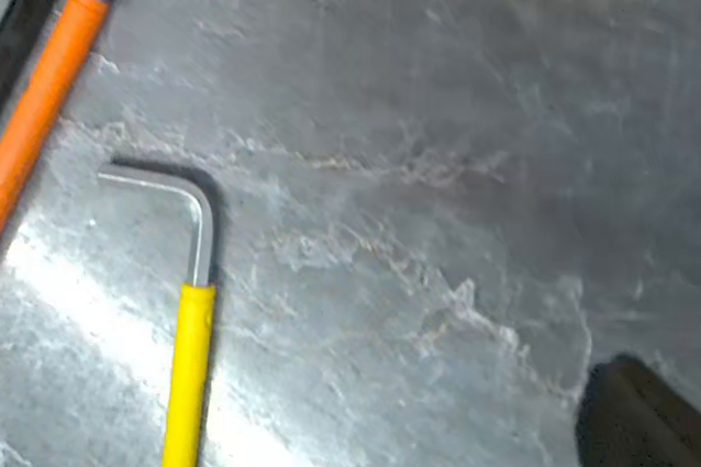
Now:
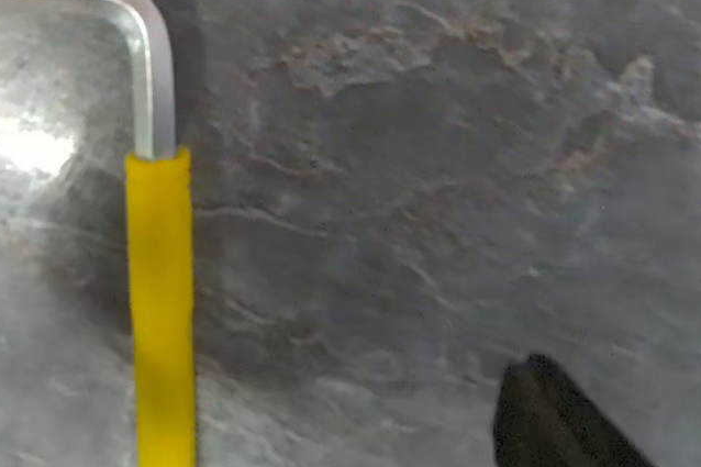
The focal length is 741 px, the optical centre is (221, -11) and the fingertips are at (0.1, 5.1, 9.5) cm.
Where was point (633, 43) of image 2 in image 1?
[463, 270]
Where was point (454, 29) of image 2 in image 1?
[365, 244]
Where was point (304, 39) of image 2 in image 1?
[285, 235]
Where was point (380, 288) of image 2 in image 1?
[313, 395]
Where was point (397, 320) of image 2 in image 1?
[320, 418]
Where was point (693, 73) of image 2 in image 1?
[497, 294]
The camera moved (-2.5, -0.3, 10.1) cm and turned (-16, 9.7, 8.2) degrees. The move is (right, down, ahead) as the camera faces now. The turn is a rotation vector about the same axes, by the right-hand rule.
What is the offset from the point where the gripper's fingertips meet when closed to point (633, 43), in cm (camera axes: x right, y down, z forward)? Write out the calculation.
Same point in image 1: (463, 270)
Lens distortion: small
Corrected for the turn = (463, 270) rotated by (16, -9.7, -8.2) degrees = (340, 20)
Parallax in x = 340 - 633 = -293 px
Pixels from centre = 340 - 221 = 119 px
Depth = (focal length * move right - pixels from centre * move ahead) / parallax = (741 * (-2.5) - 119 * 10.1) / (-293) = (-1852.5 - 1201.9) / (-293) = -3054.4 / (-293) = 10.4 cm
Right of the camera = (x - centre x) * depth / focal length = (633 - 221) * 10.4 / 741 = 5.8 cm
Down from the camera = (y - centre y) * depth / focal length = (43 - (-11)) * 10.4 / 741 = 0.8 cm
Offset = (right, down, depth) - fingertips = (5.8, 0.8, 10.4) - (0.1, 5.1, 9.5) = (5.7, -4.3, 0.9) cm
Between the fingers? no
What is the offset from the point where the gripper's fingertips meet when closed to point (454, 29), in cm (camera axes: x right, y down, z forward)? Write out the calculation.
Same point in image 1: (365, 244)
Lens distortion: small
Corrected for the turn = (365, 244) rotated by (16, -9.7, -8.2) degrees = (252, 13)
Parallax in x = 252 - 454 = -202 px
Pixels from centre = 252 - 221 = 31 px
Depth = (focal length * move right - pixels from centre * move ahead) / parallax = (741 * (-2.5) - 31 * 10.1) / (-202) = (-1852.5 - 313.1) / (-202) = -2165.6 / (-202) = 10.7 cm
Right of the camera = (x - centre x) * depth / focal length = (454 - 221) * 10.7 / 741 = 3.4 cm
Down from the camera = (y - centre y) * depth / focal length = (29 - (-11)) * 10.7 / 741 = 0.6 cm
Offset = (right, down, depth) - fingertips = (3.4, 0.6, 10.7) - (0.1, 5.1, 9.5) = (3.3, -4.5, 1.2) cm
Between the fingers? no
